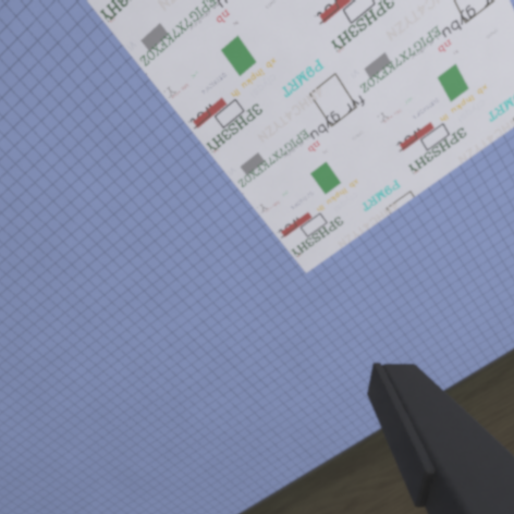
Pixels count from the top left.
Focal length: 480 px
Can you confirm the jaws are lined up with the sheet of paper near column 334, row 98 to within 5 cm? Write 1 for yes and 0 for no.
0
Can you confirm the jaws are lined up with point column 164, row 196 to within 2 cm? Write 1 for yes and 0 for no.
0
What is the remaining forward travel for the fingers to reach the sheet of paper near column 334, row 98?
260 mm.
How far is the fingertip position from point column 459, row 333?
382 mm.
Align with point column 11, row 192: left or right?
Left.
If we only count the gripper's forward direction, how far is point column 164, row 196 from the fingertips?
255 mm.
